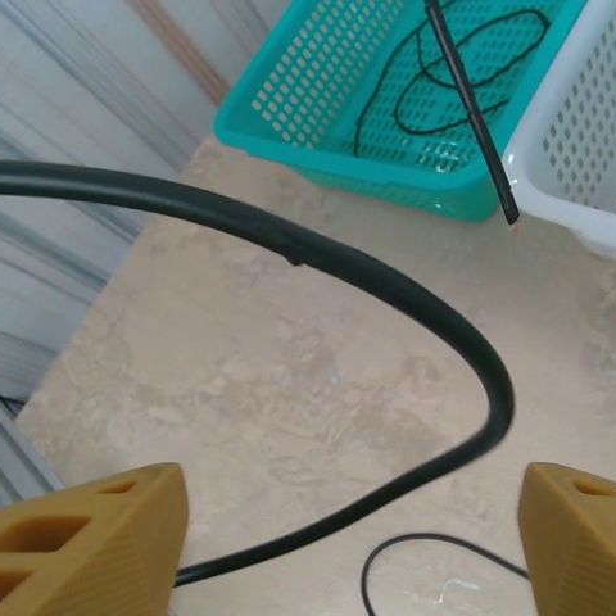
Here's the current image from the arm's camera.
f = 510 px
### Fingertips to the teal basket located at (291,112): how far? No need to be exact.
Around 44cm to the teal basket located at (291,112).

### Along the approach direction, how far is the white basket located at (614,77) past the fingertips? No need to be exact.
30cm along the approach axis.

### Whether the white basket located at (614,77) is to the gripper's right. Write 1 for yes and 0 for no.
1

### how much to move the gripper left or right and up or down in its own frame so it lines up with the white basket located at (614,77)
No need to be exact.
It's 17cm right and 6cm up.

